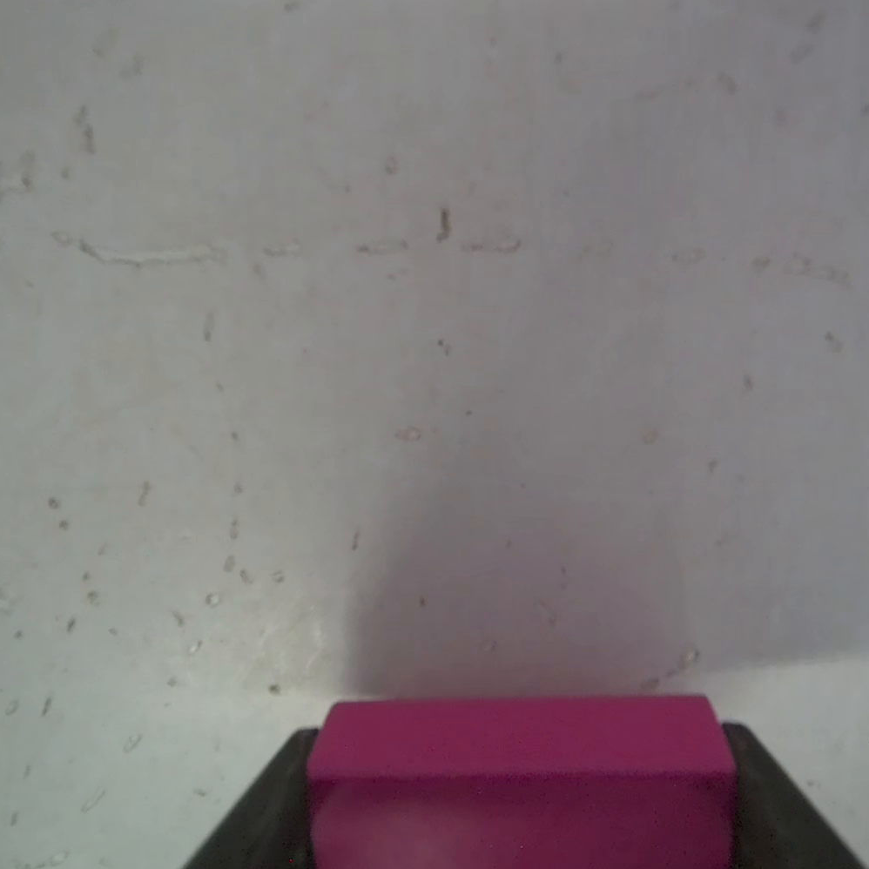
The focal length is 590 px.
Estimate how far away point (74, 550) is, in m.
0.099
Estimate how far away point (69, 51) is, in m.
0.082
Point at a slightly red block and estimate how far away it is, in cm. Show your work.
Pixel: (494, 813)
Endpoints: (312, 819), (733, 812)
Apparent size = sqrt((733 - 312)**2 + (819 - 812)**2) = 421 px
Physical size ~ 6.0 cm
Distance = focal length * physical size / apparent size = 590 * 6.0 / 421 = 8.4 cm
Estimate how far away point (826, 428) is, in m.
0.100
